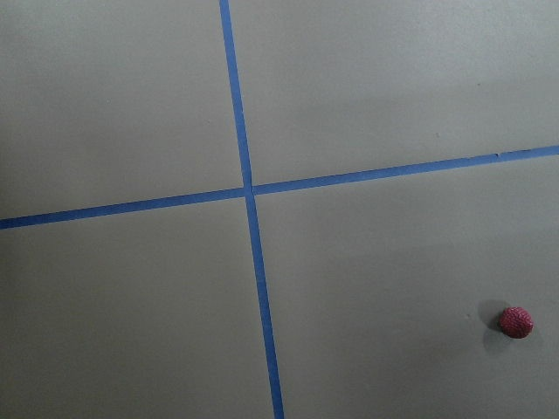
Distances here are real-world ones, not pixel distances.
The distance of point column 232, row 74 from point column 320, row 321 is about 27 centimeters.
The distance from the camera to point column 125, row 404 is 41 centimeters.
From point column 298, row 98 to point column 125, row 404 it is 36 centimeters.
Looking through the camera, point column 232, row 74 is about 43 centimeters away.
